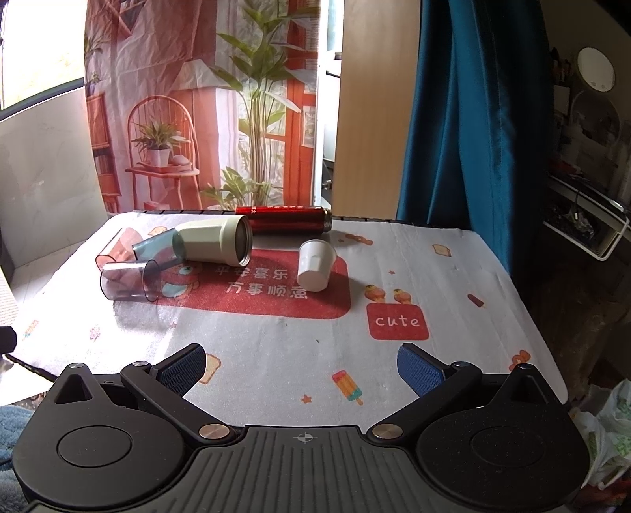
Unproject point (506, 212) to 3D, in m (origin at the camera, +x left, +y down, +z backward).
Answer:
(-0.397, -0.125, -0.473)

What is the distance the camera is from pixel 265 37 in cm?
73.2

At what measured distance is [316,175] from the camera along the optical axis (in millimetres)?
1024

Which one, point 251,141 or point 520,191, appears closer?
point 520,191

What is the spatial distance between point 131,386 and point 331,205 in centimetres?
103.2

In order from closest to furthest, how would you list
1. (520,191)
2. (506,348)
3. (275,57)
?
1. (506,348)
2. (520,191)
3. (275,57)

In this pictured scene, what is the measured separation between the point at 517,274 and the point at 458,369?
58.8cm

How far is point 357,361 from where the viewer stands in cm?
36.8

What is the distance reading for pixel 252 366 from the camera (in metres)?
0.355

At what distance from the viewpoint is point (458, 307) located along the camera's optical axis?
452 mm

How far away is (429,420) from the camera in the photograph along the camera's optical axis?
0.061 meters

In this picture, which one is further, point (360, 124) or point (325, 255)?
point (360, 124)

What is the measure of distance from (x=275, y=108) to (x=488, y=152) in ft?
2.319

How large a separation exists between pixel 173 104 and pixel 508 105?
1.126 m

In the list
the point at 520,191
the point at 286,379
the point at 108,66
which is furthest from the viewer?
the point at 108,66

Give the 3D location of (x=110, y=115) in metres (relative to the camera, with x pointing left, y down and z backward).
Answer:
(0.918, -0.761, -1.015)

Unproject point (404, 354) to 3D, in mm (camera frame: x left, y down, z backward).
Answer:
(-44, 34, -121)

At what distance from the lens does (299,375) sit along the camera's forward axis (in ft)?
1.147

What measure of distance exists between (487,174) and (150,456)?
654mm

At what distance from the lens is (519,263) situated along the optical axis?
50.2 centimetres

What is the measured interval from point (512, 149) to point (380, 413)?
1.624ft

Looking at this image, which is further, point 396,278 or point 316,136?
point 316,136

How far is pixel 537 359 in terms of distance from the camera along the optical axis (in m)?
0.351
